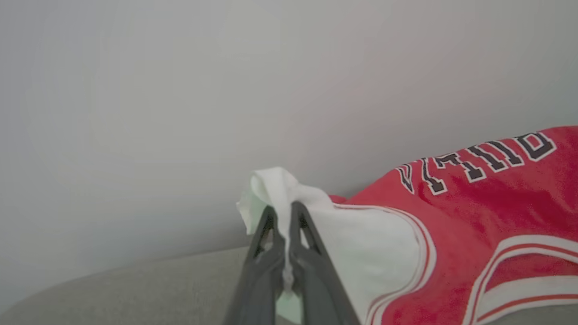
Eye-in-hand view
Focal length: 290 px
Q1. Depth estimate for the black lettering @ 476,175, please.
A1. approx. 25.4 centimetres

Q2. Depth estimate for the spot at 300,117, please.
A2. approx. 31.2 centimetres

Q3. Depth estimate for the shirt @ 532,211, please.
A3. approx. 23.7 centimetres

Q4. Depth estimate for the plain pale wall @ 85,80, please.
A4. approx. 27.8 centimetres

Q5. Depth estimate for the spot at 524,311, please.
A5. approx. 21.7 centimetres

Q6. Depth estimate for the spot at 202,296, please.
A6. approx. 26.1 centimetres

